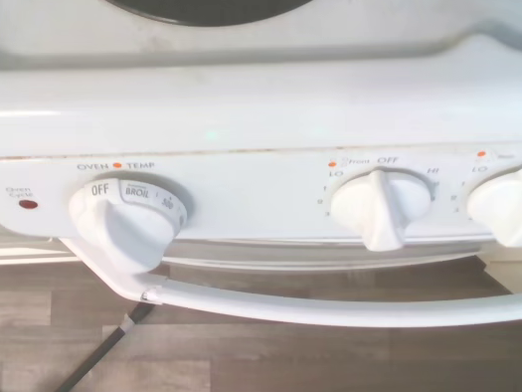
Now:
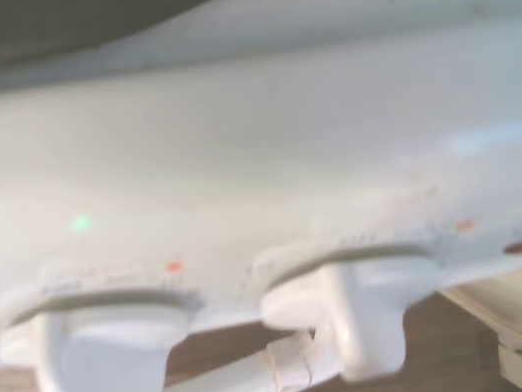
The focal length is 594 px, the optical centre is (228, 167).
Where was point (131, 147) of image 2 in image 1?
out of view
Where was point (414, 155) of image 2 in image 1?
out of view
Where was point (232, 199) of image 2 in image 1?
out of view
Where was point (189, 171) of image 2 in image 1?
out of view
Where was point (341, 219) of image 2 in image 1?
out of view
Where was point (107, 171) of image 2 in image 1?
out of view
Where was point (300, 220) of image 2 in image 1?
out of view
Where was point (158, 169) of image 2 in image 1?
out of view
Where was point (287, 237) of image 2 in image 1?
out of view
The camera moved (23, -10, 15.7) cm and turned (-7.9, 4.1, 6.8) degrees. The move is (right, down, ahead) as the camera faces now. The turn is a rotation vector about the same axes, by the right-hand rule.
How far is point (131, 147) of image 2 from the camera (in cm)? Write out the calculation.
In image 1: out of view, so can't triangulate
Depth by eye ~ 10.6 cm
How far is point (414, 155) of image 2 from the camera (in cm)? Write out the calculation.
In image 1: out of view, so can't triangulate
Depth by eye ~ 11.1 cm
